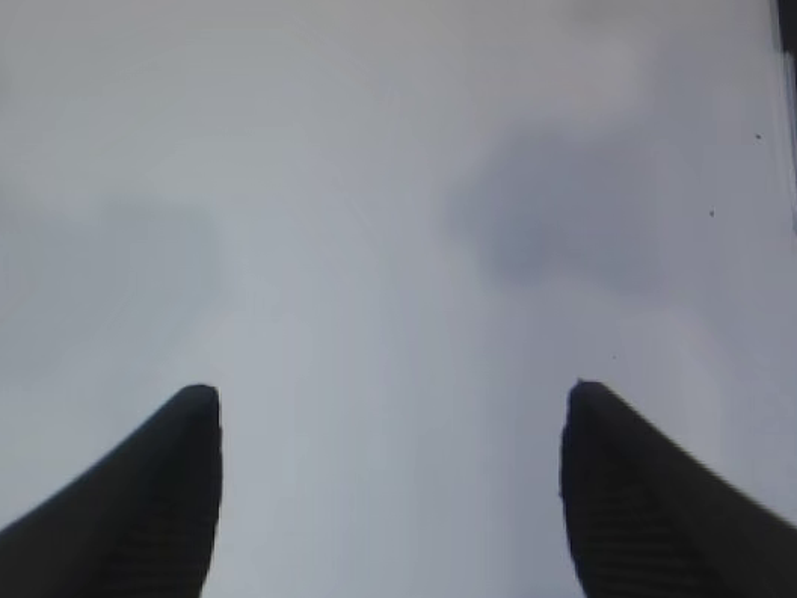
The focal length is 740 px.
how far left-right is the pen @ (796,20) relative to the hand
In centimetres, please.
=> 18cm right
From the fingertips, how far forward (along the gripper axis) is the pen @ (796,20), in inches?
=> Approximately 10in
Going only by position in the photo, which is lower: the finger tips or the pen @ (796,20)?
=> The finger tips
